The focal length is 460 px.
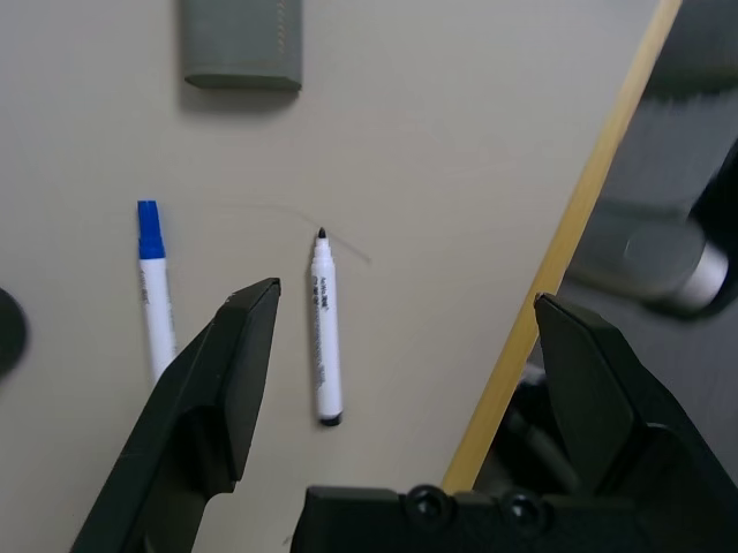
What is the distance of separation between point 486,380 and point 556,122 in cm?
17.2

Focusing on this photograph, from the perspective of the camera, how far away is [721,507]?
0.07m

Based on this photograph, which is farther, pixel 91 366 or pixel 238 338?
pixel 91 366

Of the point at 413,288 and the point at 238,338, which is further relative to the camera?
the point at 413,288

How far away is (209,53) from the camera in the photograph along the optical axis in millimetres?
228

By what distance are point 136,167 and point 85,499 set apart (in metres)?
0.21

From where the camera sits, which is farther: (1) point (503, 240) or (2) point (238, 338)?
(1) point (503, 240)

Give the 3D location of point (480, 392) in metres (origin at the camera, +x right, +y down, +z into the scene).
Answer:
(0.075, 0.075, 0.301)

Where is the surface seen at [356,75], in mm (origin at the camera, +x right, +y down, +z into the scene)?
(-7, -121, 266)

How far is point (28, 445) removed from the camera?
0.28 meters

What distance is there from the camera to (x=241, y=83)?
248 millimetres

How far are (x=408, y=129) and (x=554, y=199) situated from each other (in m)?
0.10

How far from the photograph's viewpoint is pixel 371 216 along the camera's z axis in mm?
278

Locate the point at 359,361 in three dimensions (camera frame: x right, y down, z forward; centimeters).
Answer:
(-0.6, 5.2, 29.0)

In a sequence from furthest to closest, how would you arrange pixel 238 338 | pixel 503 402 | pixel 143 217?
pixel 503 402
pixel 143 217
pixel 238 338

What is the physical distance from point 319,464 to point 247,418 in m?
0.22

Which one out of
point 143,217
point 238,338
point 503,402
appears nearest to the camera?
point 238,338

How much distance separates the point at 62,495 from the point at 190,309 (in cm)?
14.5

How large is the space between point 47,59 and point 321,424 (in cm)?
26.4

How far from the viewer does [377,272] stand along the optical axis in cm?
28.4

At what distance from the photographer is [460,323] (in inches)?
11.55

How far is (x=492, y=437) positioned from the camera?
30.6 cm

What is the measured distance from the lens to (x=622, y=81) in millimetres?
283
